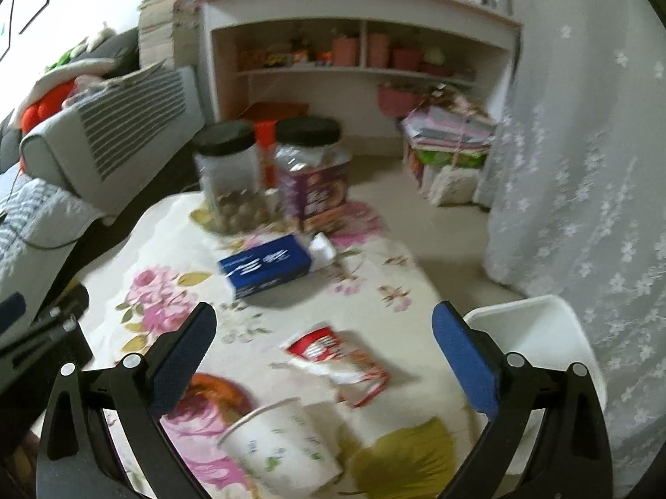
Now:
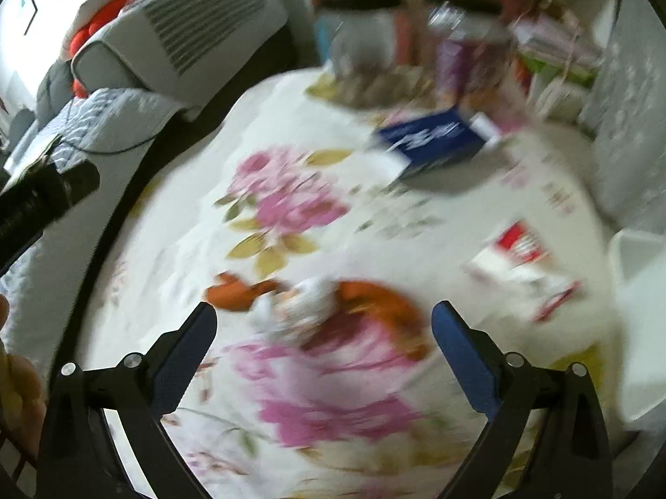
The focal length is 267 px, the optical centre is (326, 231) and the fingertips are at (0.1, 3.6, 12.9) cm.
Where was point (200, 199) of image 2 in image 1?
[106, 301]
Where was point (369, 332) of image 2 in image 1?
[211, 410]
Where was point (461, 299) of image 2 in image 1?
[280, 388]
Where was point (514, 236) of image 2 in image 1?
[309, 342]
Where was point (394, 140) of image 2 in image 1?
[230, 269]
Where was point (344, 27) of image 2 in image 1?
[208, 169]
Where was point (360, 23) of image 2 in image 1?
[221, 164]
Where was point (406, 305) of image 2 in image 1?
[236, 392]
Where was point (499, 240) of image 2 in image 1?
[289, 347]
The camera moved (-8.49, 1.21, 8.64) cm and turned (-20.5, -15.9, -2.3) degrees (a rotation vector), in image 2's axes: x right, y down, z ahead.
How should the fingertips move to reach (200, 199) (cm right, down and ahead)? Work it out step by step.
Match in image 1: (106, 301)
Lens distortion: too large to triangulate
Estimated depth ≈ 29.4 cm
Right of the camera ≈ -15.1 cm
Down from the camera ≈ -3.9 cm
From the fingertips = (right, down, depth) − fingertips = (-15.1, -3.9, 29.4) − (0.1, 3.6, 12.9) = (-15.2, -7.5, 16.5) cm
Would closing now pinch that exact spot? no
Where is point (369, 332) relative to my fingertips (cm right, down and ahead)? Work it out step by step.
Match in image 1: (211, 410)
Lens distortion: too large to triangulate
Estimated depth ≈ 18.7 cm
Right of the camera ≈ 3.2 cm
Down from the camera ≈ 7.5 cm
From the fingertips = (right, down, depth) − fingertips = (3.2, 7.5, 18.7) − (0.1, 3.6, 12.9) = (3.1, 3.9, 5.8) cm
Would closing now pinch that exact spot? no
